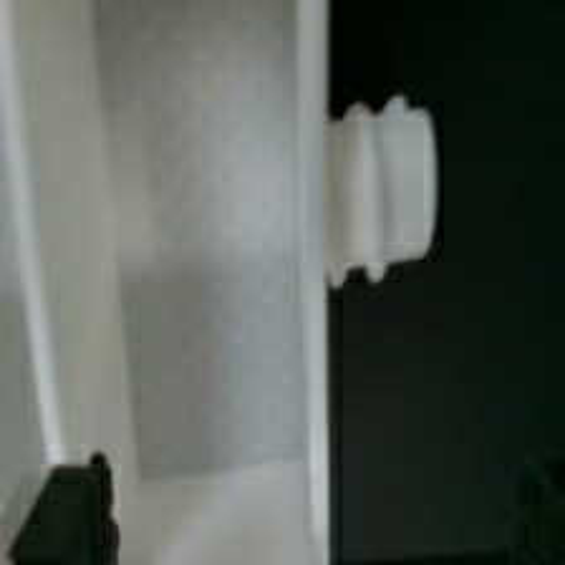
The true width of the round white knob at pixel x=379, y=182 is 3 centimeters.
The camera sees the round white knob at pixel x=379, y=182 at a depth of 9 centimeters.
